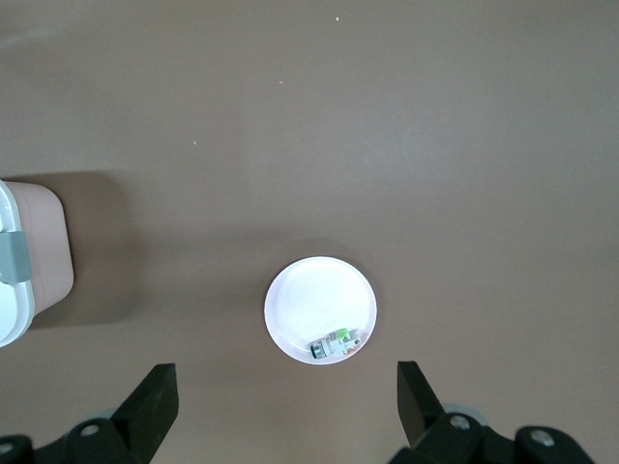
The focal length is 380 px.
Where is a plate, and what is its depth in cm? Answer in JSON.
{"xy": [319, 297], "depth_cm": 62.4}
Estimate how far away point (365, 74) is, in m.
0.582
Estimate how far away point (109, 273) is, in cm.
62.7
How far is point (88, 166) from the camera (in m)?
0.604
